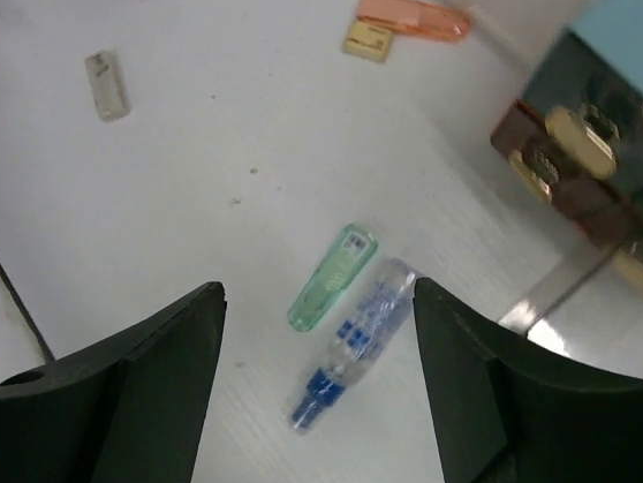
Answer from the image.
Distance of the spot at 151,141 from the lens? Roughly 36.1cm.
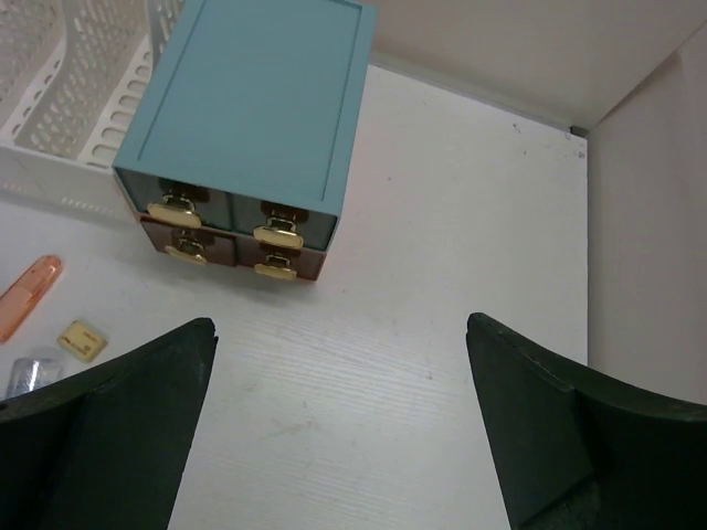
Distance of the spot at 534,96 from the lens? Roughly 60.0cm.
